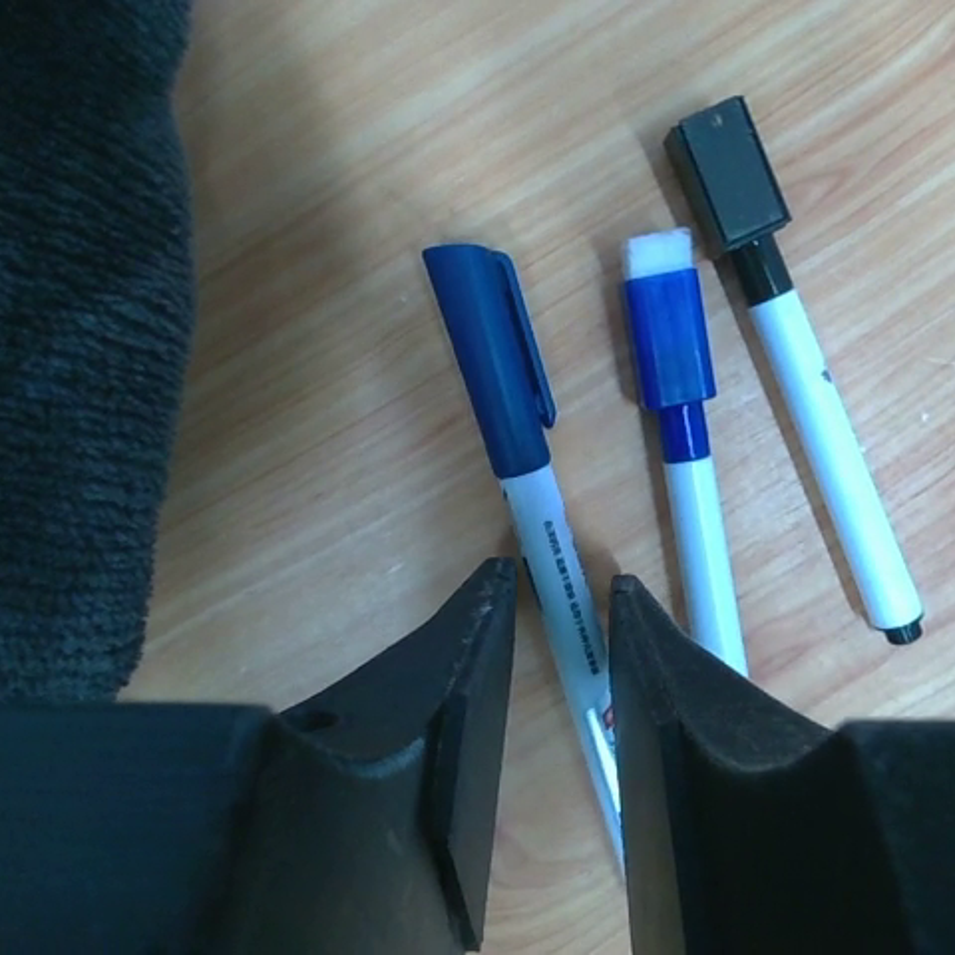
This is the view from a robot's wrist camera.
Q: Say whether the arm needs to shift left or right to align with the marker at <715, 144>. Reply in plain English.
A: Horizontally, the marker at <715, 144> is offset from the gripper to the right.
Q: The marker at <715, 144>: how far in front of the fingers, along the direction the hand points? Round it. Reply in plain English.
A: Along the gripper's pointing direction, the marker at <715, 144> lies ahead of the fingertips by 4 centimeters.
